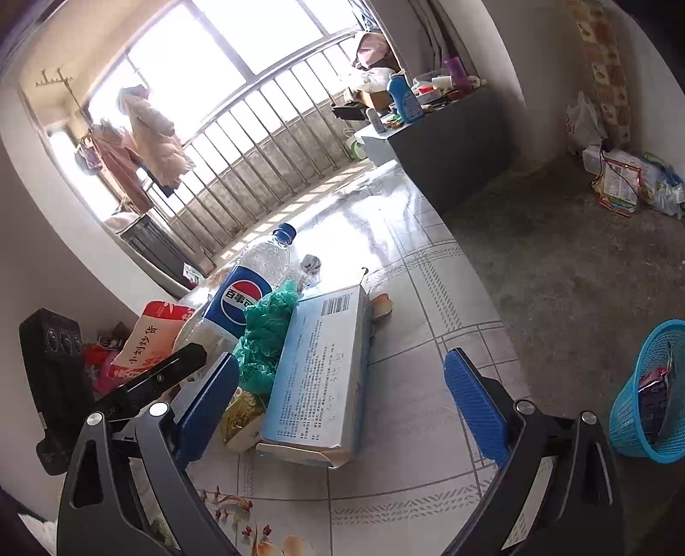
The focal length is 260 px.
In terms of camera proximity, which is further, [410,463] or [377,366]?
[377,366]

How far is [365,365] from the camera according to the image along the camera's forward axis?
0.629ft

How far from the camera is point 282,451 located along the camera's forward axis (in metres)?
0.151

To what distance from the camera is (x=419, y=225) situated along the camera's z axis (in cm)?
28.4

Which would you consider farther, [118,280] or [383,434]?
[118,280]

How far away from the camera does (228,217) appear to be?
7.783 ft

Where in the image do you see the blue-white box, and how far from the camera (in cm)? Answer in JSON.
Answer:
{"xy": [321, 377], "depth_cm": 17.6}

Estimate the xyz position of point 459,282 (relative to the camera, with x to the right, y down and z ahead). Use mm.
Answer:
(103, 0, 210)

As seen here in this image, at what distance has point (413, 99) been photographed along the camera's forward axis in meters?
0.746

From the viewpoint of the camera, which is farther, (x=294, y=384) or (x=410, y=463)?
(x=294, y=384)

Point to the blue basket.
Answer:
[642, 385]

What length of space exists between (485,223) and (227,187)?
7.137 ft

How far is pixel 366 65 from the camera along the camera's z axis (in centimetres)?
109.6

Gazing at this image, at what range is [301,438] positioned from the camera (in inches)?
5.89

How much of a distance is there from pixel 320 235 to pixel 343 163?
6.870 ft

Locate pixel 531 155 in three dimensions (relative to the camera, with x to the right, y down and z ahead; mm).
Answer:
(882, -589, 865)

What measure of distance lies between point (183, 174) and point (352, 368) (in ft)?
6.329

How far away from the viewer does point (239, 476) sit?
18.0cm

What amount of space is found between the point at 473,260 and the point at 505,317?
25.4 centimetres
